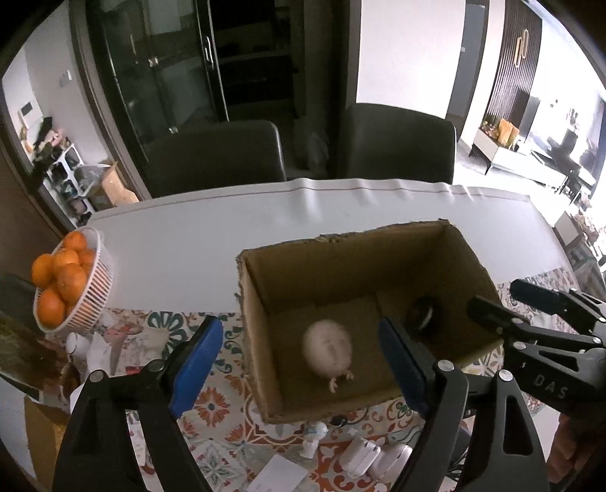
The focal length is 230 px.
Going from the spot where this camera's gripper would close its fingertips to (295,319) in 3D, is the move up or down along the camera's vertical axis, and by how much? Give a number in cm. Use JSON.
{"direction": "down", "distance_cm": 5.0}

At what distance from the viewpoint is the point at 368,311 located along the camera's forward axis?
31.7cm

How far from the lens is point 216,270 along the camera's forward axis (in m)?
0.375

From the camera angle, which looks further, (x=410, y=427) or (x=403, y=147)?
(x=403, y=147)

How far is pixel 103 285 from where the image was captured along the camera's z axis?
0.326 meters

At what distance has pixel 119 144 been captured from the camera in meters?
1.073

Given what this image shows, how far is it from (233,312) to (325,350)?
0.166m

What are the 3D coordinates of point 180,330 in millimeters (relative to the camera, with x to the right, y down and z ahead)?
(-185, 113, 314)

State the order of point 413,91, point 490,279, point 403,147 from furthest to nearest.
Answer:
point 413,91
point 403,147
point 490,279

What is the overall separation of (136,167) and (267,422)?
184.0 centimetres

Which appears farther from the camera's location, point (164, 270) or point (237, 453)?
point (164, 270)

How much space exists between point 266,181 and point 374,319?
1.280ft

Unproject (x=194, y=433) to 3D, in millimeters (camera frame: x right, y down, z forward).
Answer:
(-145, 242, 226)

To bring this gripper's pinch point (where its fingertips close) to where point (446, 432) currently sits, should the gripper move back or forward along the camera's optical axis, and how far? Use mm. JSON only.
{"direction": "back", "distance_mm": 89}

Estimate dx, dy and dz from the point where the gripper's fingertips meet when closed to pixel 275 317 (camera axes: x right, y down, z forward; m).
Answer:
(-0.033, 0.048, 0.182)

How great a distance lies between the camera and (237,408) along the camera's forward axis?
0.826ft

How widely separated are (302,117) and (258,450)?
160.6 cm

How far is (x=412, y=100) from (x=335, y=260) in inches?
52.05

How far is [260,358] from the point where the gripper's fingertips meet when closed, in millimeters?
76

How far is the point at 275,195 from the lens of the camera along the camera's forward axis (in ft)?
1.551

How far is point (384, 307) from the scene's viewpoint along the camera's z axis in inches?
12.33

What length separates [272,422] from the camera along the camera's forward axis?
128 mm

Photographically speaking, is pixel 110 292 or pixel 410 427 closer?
pixel 410 427

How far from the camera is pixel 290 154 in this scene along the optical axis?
5.830 feet

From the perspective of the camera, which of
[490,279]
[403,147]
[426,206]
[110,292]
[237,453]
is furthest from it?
[403,147]

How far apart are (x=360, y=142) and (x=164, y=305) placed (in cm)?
63.2

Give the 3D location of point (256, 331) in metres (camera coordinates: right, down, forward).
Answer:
(-0.038, 0.065, 0.194)
